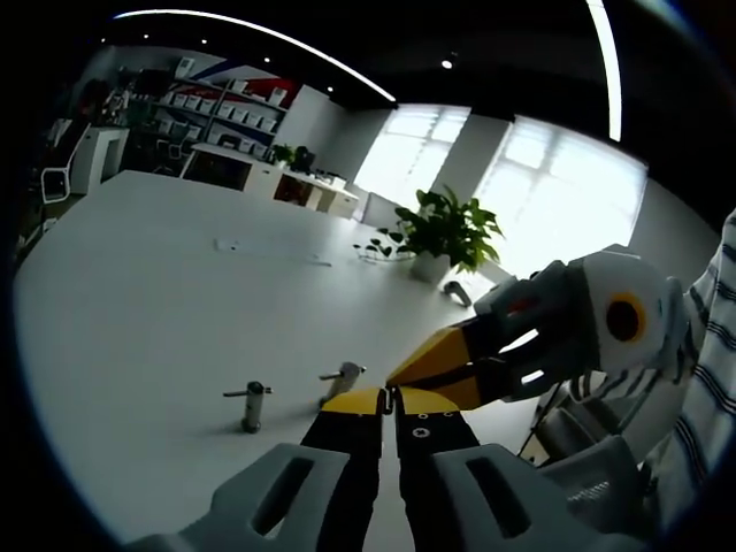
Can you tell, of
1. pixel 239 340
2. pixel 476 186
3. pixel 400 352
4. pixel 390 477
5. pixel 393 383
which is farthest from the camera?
pixel 476 186

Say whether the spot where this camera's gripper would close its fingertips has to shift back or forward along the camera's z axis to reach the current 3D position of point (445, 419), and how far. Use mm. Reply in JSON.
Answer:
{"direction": "back", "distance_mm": 38}

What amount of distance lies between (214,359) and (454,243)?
2.616 ft

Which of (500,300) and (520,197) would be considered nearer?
(500,300)

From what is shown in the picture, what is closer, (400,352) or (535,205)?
(400,352)

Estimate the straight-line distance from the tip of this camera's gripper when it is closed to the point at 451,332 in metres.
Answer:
0.045

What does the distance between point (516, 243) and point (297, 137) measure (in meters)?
4.757

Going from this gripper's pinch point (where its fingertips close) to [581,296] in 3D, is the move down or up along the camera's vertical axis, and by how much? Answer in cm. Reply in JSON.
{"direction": "up", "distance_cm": 5.0}

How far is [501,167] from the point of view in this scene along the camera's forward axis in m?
2.373

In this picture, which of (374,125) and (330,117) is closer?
(374,125)

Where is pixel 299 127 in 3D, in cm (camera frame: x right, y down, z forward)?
(-185.3, -333.0, 426.0)

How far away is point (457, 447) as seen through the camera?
0.060 metres

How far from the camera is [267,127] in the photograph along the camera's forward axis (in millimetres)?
3748

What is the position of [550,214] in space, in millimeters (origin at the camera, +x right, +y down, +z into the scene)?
(1671, -680, 2001)

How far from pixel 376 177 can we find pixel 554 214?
2866 millimetres

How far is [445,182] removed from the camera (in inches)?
110.64

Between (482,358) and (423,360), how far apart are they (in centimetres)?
3.5

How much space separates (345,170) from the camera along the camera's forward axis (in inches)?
174.96

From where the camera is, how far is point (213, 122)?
3.017m

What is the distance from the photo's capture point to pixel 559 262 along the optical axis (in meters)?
0.129

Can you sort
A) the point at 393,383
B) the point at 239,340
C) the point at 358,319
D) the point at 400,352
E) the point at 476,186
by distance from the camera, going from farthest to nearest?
the point at 476,186 → the point at 358,319 → the point at 400,352 → the point at 239,340 → the point at 393,383

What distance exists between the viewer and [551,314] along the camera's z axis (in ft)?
0.413

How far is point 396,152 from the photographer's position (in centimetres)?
362.1

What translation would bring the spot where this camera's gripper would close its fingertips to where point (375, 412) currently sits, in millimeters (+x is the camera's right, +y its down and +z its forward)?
(-7, -7, -29)

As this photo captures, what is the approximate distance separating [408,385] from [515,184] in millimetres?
2809

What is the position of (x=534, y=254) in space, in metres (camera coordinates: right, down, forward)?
(1.487, -0.268, 2.111)

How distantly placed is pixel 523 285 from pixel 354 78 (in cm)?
530.5
